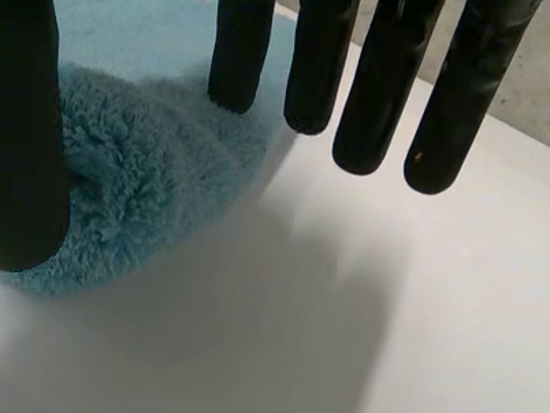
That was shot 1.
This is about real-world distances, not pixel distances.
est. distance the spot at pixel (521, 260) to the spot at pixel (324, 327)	0.150 metres
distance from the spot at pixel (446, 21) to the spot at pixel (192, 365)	0.514 metres
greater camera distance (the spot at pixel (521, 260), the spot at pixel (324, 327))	the spot at pixel (521, 260)
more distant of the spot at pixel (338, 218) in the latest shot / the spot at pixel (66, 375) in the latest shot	the spot at pixel (338, 218) in the latest shot
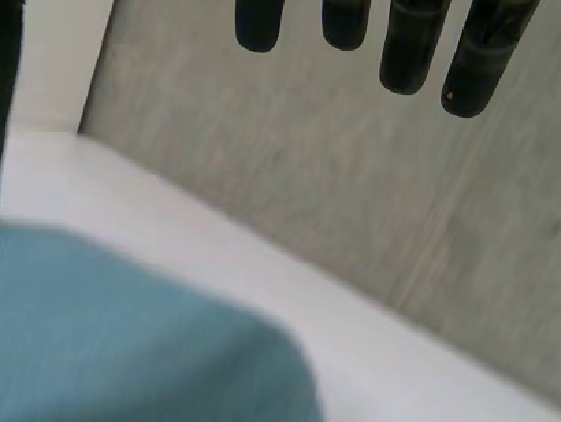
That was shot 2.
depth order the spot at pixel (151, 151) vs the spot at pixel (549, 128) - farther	the spot at pixel (151, 151)
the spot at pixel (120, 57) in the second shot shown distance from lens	0.816 metres
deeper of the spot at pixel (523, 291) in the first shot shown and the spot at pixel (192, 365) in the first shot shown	the spot at pixel (523, 291) in the first shot shown
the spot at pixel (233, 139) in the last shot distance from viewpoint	0.706 metres
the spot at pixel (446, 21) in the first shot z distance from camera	0.551 metres
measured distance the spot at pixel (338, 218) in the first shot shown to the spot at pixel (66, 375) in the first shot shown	0.132 metres
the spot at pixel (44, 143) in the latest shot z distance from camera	0.718 metres
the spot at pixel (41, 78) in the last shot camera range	0.759 metres
